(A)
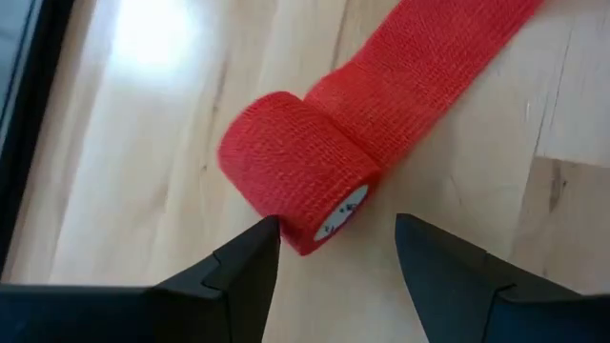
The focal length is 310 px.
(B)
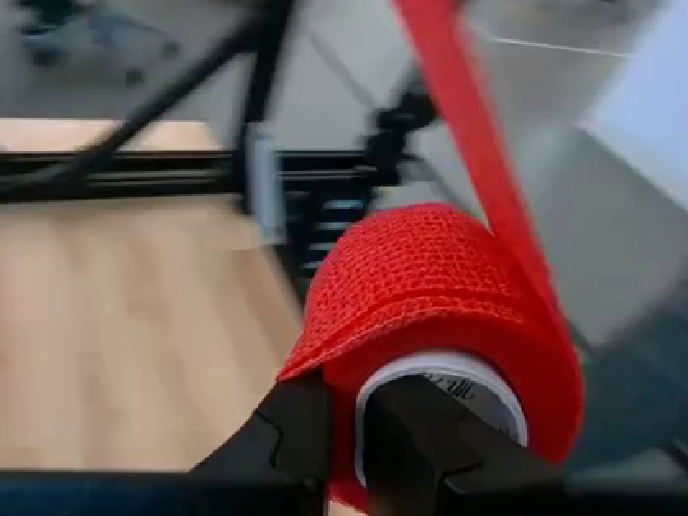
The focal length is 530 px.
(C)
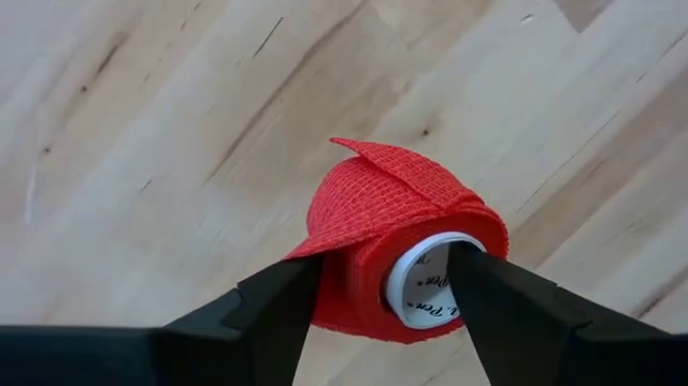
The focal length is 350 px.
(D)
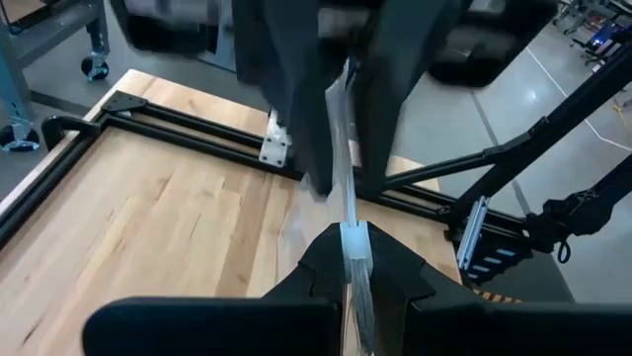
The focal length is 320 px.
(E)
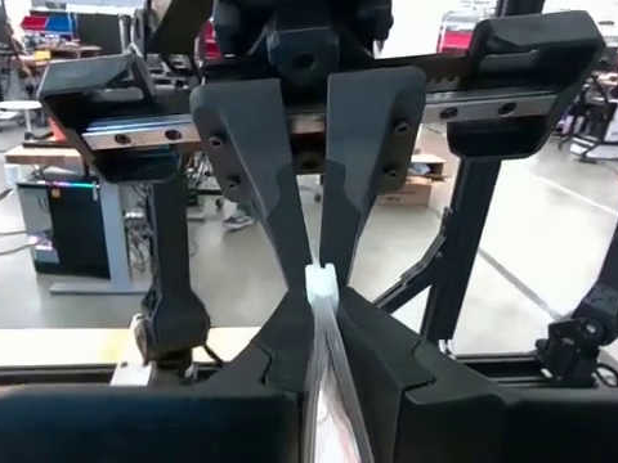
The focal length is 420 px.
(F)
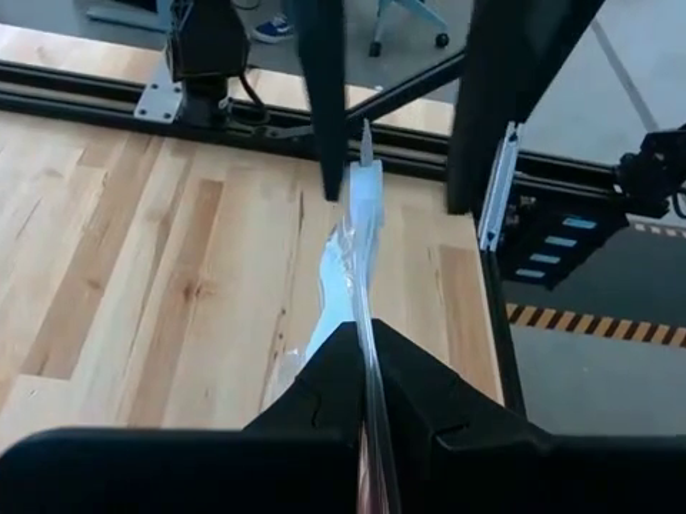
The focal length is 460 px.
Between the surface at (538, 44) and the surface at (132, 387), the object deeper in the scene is the surface at (132, 387).
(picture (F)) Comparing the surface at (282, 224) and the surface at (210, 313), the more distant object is the surface at (282, 224).
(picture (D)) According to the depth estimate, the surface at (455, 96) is 3.08 m from the camera.
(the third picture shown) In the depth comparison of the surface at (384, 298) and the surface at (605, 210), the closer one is the surface at (384, 298).
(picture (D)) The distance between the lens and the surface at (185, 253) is 0.48 m.
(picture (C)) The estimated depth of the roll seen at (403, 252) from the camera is 0.09 m.
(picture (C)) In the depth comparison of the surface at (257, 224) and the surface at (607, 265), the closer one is the surface at (257, 224).
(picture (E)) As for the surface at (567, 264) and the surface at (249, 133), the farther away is the surface at (567, 264).
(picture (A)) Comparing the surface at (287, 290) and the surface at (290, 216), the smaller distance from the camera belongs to the surface at (290, 216).
